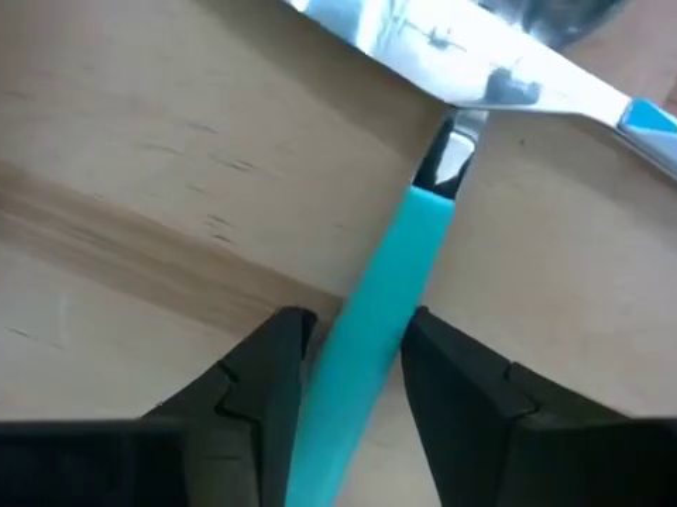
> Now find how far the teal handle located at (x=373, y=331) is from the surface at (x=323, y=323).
0.011 metres.
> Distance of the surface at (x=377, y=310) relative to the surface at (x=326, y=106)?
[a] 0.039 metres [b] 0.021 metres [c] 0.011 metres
[a]
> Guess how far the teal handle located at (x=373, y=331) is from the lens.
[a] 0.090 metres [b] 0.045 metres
[a]
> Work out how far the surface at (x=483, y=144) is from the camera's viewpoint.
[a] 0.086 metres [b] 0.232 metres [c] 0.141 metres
[a]
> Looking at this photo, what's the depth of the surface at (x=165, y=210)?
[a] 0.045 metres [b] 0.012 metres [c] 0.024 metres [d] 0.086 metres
[d]
